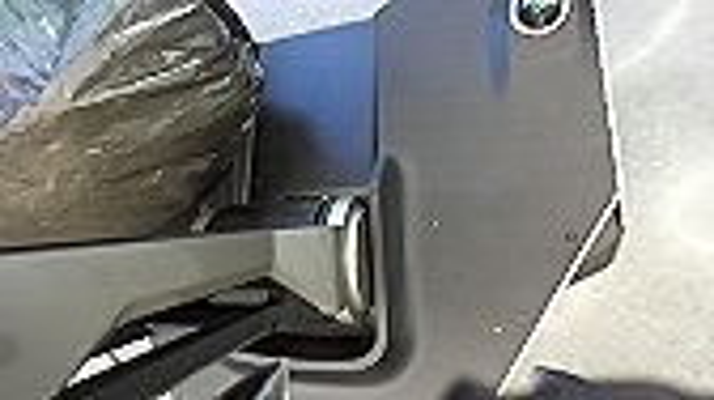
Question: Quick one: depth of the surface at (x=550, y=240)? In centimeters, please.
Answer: 36.7 cm.

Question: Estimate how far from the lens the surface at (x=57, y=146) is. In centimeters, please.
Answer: 27.0 cm.

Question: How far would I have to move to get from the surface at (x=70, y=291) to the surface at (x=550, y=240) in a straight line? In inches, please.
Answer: 14.5 in.

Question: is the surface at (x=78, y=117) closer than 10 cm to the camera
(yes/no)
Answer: No.

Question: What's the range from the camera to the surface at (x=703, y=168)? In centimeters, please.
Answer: 55.0 cm.

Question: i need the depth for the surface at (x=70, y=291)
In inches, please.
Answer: 5.8 in.

